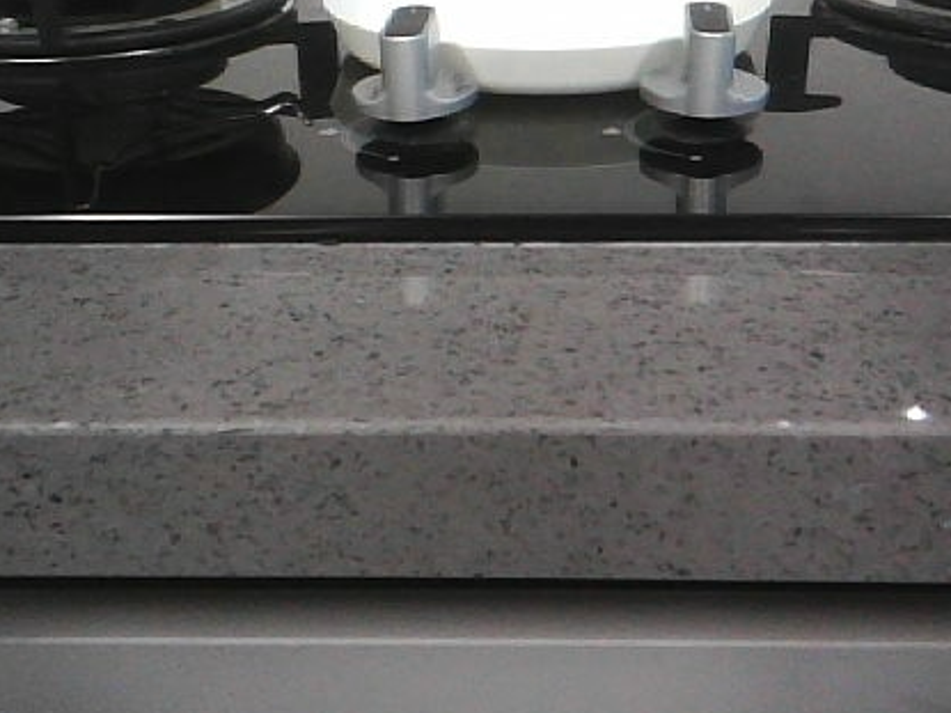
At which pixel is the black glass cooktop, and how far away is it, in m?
(493, 88), 0.397 m
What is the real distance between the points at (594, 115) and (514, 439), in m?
0.19
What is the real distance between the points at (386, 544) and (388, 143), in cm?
15.3
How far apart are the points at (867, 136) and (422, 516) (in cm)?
66.5
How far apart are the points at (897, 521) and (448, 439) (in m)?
0.10
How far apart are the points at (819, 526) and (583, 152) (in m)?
0.19
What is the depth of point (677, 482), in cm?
23.6
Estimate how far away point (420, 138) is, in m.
0.36
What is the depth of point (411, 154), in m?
0.36
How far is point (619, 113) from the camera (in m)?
0.40
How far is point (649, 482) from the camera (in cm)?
23.7
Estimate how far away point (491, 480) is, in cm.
23.7
